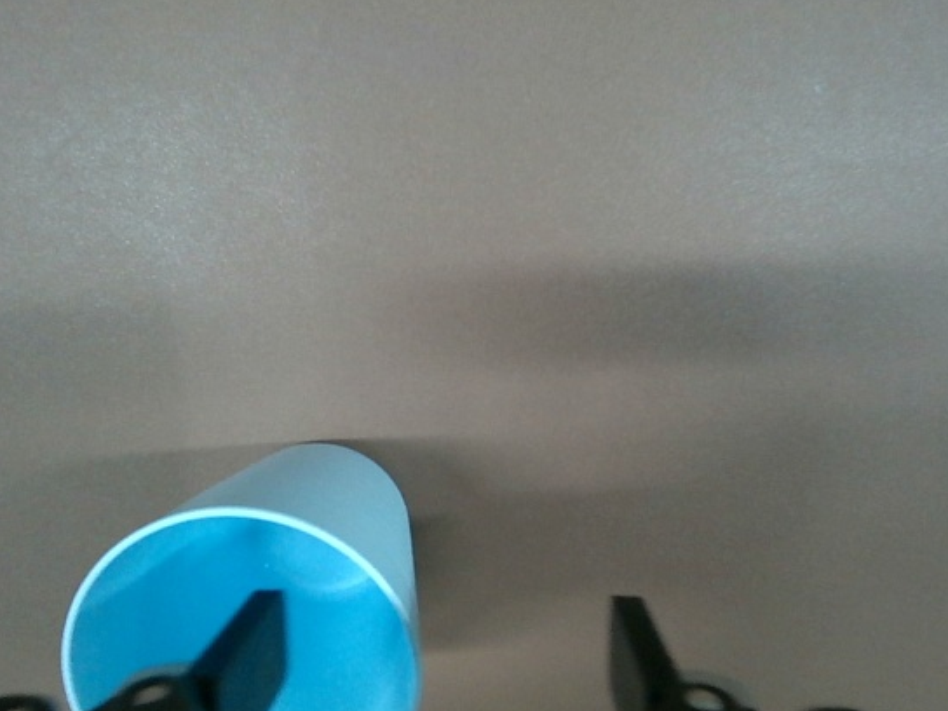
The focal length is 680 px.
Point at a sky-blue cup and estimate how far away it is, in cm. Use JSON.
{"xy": [307, 523], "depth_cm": 14.0}
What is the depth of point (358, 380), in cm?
21.9
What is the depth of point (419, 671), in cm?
14.7
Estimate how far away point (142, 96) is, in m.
0.197
